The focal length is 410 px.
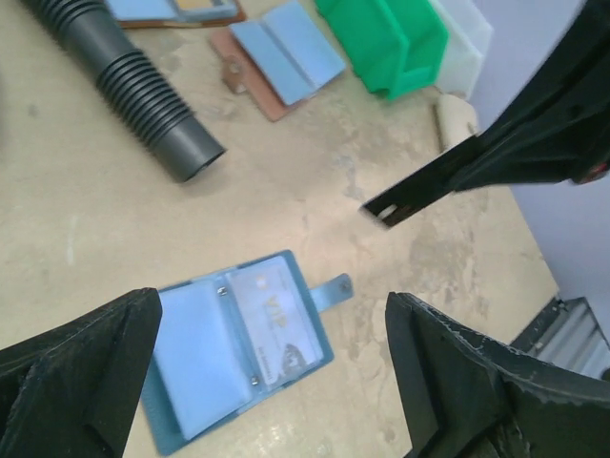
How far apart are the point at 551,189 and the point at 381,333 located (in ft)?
1.515

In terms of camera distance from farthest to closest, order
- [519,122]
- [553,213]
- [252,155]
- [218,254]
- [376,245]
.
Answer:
[553,213]
[376,245]
[252,155]
[218,254]
[519,122]

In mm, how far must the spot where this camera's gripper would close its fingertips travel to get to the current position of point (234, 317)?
177

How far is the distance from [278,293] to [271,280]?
1.3 centimetres

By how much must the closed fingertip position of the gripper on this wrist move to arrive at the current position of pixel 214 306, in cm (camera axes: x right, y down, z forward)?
(-5.6, 3.3, 15.9)

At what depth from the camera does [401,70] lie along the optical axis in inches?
19.40

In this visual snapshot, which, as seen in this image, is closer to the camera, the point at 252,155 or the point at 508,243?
the point at 252,155

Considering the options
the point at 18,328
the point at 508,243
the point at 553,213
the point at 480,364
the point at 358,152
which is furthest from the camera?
the point at 553,213

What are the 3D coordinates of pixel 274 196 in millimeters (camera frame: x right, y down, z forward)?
(-29, -31, 387)

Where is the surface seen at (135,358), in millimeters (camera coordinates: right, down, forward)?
(-52, 39, 123)

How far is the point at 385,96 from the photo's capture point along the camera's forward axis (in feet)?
1.818

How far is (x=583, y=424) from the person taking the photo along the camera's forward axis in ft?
0.166

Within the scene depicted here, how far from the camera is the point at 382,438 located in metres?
0.367

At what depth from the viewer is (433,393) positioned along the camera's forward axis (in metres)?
0.101

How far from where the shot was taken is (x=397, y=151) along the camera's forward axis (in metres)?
0.528

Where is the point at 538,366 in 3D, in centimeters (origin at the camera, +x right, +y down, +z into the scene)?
(4.6, 2.7, 8.2)

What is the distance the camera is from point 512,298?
57.4cm

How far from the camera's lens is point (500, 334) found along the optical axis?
0.528 metres

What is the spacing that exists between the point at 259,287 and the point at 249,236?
0.048 meters

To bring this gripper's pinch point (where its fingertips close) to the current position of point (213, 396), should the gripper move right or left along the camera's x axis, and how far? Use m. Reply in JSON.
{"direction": "left", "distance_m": 0.051}

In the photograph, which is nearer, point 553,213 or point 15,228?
point 15,228

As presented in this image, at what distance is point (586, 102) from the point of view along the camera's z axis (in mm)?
232

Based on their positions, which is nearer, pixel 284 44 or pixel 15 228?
pixel 15 228

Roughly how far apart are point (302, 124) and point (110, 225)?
23.2cm

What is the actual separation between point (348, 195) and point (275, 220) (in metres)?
0.105

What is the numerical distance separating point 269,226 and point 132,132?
5.41 inches

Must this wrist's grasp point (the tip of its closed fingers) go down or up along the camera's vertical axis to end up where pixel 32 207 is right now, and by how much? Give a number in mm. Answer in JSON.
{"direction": "up", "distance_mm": 39}
